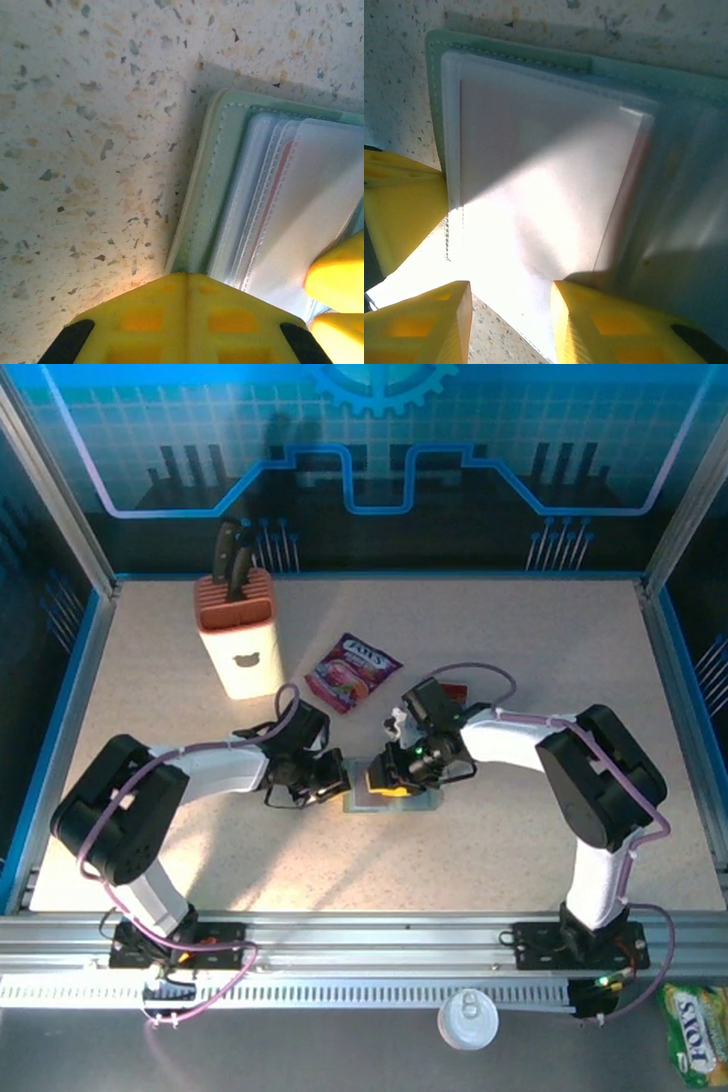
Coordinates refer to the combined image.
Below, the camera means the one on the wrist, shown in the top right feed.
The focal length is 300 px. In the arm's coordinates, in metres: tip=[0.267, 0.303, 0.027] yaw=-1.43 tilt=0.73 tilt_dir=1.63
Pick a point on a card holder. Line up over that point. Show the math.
Card holder: pixel (529, 53)
Going straight down, the gripper lands at: (532, 278)
Error right in the image ≈ -0.007 m
Error up in the image ≈ 0.070 m
Image right, in the arm's axes = (cos(yaw), sin(yaw)) = (cos(-1.43), sin(-1.43)) = (0.140, -0.990)
Image up, in the arm's axes = (-sin(yaw), cos(yaw)) = (0.990, 0.140)
Move = error right * image right + error up * image up = -0.007 * (0.140, -0.990) + 0.070 * (0.990, 0.140) = (0.068, 0.017) m
Target = tip + move = (0.267, 0.303) + (0.068, 0.017) = (0.335, 0.320) m
Distance to move = sqrt(0.068^2 + 0.017^2) = 0.070 m
Lined up before the move (within 0.02 m)? 0.070 >= 0.02, so no
